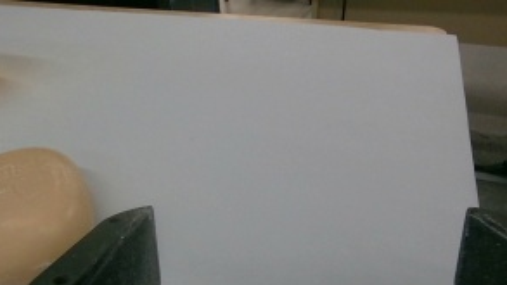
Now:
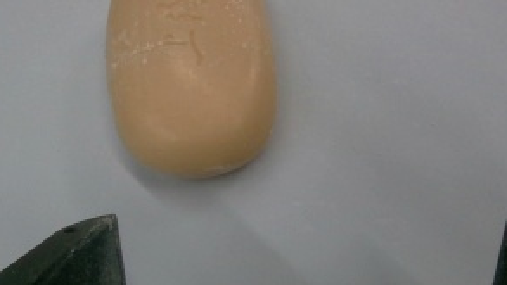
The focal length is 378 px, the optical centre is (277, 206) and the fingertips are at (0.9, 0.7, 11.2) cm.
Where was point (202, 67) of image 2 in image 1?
[20, 201]
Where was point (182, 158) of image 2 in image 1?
[7, 266]
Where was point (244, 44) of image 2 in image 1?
[57, 182]
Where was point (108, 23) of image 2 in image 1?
out of view
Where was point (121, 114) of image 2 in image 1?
out of view
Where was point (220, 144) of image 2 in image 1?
[40, 246]
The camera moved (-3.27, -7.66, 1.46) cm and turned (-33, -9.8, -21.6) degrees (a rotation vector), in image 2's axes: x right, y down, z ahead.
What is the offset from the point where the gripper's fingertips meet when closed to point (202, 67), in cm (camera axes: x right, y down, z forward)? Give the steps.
Same point in image 1: (20, 201)
Lens distortion: small
Without the rotation = (20, 201) rotated by (33, 9.8, 21.6) degrees = (118, -137)
Shift in y = -137 - 67 = -204 px
Pixels from centre = -137 - 206 = -343 px
Depth = (focal length * move down - pixels from centre * move ahead) / shift = (378 * (-7.66) - (-343) * 1.46) / (-204) = (-2895.48 - (-500.78)) / (-204) = -2394.7 / (-204) = 11.7 cm
Right of the camera = (x - centre x) * depth / focal length = (202 - 277) * 11.7 / 378 = -2.3 cm
Down from the camera = (y - centre y) * depth / focal length = (67 - 206) * 11.7 / 378 = -4.3 cm
From the fingertips = (right, down, depth) - fingertips = (-2.3, -4.3, 11.7) - (0.9, 0.7, 11.2) = (-3.2, -5.0, 0.5) cm
Between the fingers? no
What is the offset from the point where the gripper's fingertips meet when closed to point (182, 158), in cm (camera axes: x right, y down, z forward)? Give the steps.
Same point in image 1: (7, 266)
Lens distortion: small
Without the rotation = (7, 266) rotated by (33, 9.8, 21.6) degrees = (102, -54)
Shift in y = -54 - 158 = -212 px
Pixels from centre = -54 - 206 = -260 px
Depth = (focal length * move down - pixels from centre * move ahead) / shift = (378 * (-7.66) - (-260) * 1.46) / (-212) = (-2895.48 - (-379.6)) / (-212) = -2515.88 / (-212) = 11.9 cm
Right of the camera = (x - centre x) * depth / focal length = (182 - 277) * 11.9 / 378 = -3.0 cm
Down from the camera = (y - centre y) * depth / focal length = (158 - 206) * 11.9 / 378 = -1.5 cm
From the fingertips = (right, down, depth) - fingertips = (-3.0, -1.5, 11.9) - (0.9, 0.7, 11.2) = (-3.9, -2.2, 0.7) cm
Between the fingers? no
